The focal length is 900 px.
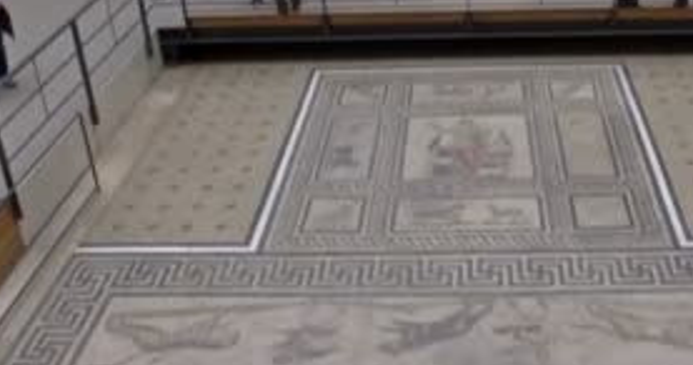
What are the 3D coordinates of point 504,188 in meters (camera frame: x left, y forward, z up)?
(-1.03, 5.82, -0.04)

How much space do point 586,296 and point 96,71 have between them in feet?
14.2

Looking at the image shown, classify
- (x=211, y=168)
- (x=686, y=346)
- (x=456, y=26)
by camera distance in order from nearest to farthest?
(x=686, y=346) → (x=211, y=168) → (x=456, y=26)

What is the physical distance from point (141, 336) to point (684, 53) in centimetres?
508

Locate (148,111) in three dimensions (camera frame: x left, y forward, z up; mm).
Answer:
(1524, 7263, 567)

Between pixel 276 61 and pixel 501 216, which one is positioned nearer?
pixel 501 216

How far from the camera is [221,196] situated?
19.6 ft

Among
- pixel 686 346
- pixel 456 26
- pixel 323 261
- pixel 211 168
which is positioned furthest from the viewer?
pixel 456 26

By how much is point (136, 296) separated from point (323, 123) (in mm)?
2215

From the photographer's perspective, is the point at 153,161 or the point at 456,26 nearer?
the point at 153,161

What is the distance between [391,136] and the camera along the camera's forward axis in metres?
6.57

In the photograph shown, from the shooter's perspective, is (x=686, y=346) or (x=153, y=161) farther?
(x=153, y=161)

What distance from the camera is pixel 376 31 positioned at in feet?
25.7

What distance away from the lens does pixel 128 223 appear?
578 centimetres

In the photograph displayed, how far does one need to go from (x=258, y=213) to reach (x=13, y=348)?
5.21ft

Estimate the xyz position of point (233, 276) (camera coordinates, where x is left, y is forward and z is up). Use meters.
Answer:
(0.61, 5.22, -0.51)

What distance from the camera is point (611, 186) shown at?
5.69 meters

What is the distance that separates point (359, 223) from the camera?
18.4ft

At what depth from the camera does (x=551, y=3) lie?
307 inches

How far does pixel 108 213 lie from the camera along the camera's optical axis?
5900mm

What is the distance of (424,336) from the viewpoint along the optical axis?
4611mm

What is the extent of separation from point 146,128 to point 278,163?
4.05 feet

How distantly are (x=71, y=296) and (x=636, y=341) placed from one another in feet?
9.88
